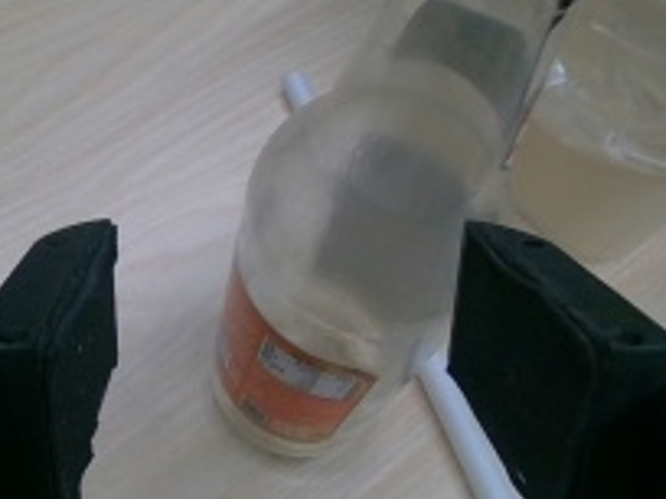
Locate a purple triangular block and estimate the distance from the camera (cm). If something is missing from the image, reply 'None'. None
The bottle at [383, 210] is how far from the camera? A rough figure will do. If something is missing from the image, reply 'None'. 14 centimetres
